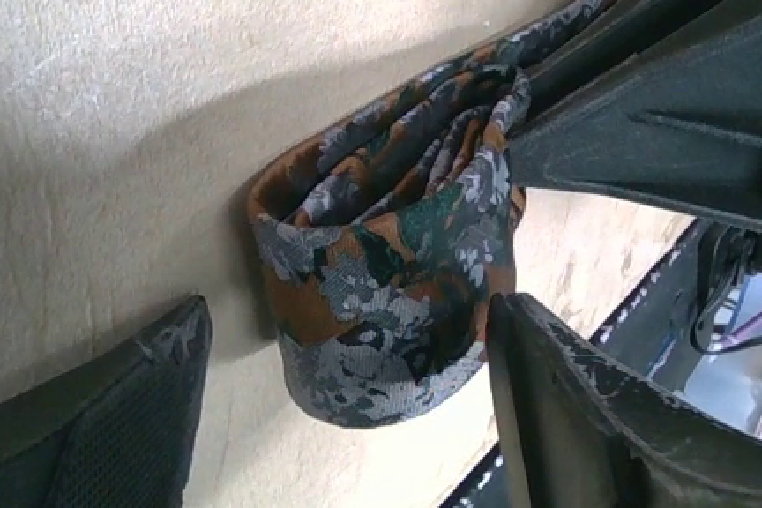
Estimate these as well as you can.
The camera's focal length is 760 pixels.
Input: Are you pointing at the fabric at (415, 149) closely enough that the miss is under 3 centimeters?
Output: Yes.
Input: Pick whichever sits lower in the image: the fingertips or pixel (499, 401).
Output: Pixel (499, 401).
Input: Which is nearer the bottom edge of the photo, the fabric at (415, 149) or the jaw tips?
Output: The jaw tips.
